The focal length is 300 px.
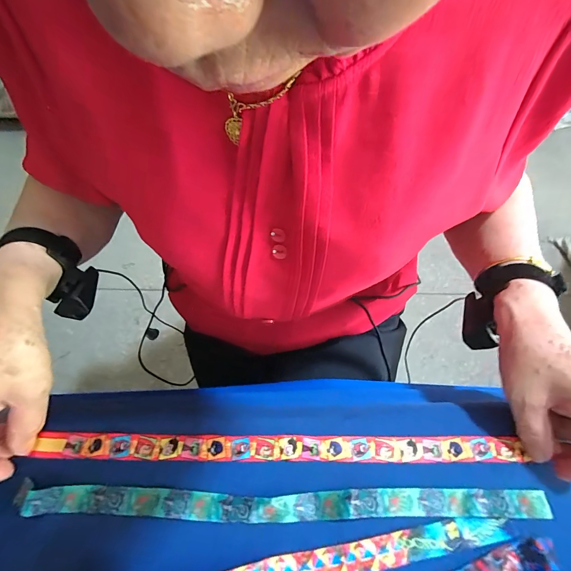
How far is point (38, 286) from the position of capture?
277mm

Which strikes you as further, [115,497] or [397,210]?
[115,497]

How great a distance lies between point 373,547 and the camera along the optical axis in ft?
0.77

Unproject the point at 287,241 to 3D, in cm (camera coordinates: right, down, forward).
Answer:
(0.1, -3.5, 23.4)

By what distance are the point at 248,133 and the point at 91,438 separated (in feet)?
0.97

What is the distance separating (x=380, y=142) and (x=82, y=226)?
0.33 metres

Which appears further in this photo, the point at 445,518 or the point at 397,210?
the point at 445,518

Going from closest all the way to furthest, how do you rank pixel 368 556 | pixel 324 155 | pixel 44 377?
1. pixel 324 155
2. pixel 368 556
3. pixel 44 377

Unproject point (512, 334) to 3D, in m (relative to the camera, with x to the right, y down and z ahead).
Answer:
(0.195, 0.042, 0.258)

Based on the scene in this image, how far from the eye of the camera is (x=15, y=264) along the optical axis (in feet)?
0.90

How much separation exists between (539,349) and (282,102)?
10.53 inches

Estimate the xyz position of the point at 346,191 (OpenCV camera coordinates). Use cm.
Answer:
(4.2, -6.4, 20.7)

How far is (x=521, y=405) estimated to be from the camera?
247 millimetres

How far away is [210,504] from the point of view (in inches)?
9.84

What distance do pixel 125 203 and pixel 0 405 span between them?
19.0 centimetres

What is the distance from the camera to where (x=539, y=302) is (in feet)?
0.87

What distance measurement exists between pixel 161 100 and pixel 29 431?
0.947 feet

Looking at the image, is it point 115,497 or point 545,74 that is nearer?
point 545,74

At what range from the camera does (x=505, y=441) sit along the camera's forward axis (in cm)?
27.6

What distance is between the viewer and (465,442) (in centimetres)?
27.4

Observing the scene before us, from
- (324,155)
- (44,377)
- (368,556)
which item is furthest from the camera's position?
(44,377)

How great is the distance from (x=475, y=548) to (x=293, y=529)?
0.470 feet

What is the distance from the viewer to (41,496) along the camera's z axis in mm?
246
